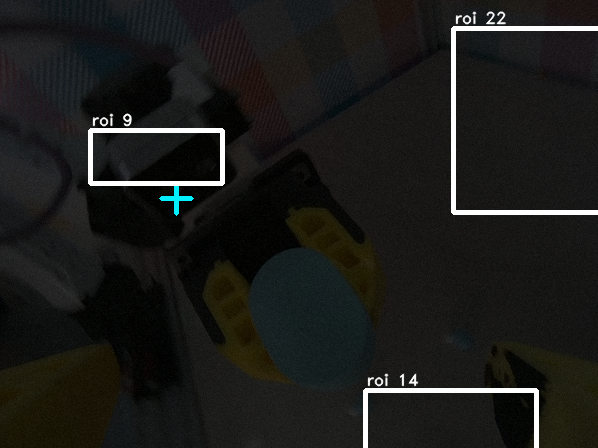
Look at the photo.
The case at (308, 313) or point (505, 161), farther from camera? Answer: point (505, 161)
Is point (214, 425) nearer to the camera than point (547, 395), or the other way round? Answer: point (547, 395)
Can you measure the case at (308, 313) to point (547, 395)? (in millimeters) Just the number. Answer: 81
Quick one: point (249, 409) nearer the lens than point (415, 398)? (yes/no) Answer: no
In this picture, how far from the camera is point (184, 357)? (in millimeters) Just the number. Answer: 511
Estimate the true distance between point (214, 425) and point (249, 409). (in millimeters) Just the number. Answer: 47
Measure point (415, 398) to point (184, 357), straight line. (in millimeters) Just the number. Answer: 311
